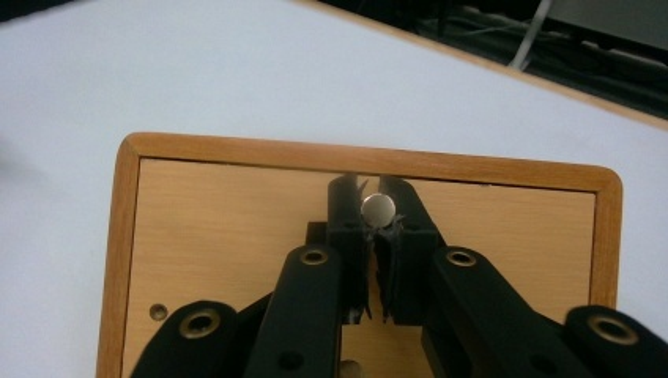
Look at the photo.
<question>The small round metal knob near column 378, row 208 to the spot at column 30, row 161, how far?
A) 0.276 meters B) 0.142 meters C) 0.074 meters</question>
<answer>A</answer>
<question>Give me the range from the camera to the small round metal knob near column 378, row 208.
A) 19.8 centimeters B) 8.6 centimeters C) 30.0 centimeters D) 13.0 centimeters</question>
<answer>B</answer>
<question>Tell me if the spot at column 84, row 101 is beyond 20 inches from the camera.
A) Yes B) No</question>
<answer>B</answer>
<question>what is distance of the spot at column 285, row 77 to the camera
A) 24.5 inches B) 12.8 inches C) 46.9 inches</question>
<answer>B</answer>
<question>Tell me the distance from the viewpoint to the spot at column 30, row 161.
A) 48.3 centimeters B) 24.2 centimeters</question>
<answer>B</answer>
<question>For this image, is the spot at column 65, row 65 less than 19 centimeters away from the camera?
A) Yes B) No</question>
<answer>B</answer>
